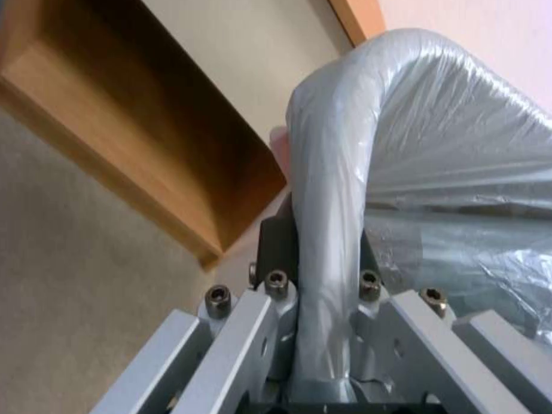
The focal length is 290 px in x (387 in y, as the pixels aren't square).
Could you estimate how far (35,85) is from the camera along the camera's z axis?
1.308 ft

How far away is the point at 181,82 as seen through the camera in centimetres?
62.1

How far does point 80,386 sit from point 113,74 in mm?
366

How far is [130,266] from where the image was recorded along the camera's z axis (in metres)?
0.487

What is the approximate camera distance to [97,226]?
465 millimetres

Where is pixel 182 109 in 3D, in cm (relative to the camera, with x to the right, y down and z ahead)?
(-19.2, -15.0, 59.9)

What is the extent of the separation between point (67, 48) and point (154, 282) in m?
0.308

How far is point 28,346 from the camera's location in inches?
14.31

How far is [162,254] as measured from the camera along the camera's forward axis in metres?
0.538

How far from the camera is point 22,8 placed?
33.8cm

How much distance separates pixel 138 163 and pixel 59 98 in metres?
0.123

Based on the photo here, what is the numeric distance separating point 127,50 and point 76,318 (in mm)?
355

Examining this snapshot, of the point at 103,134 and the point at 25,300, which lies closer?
the point at 25,300

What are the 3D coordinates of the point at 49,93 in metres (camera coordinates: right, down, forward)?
(-0.317, -0.120, 0.410)

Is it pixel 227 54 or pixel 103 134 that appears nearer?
pixel 227 54

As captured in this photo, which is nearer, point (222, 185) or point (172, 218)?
point (172, 218)

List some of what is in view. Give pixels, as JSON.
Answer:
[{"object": "garbage bag", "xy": [332, 188]}]

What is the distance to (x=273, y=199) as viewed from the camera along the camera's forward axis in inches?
20.62
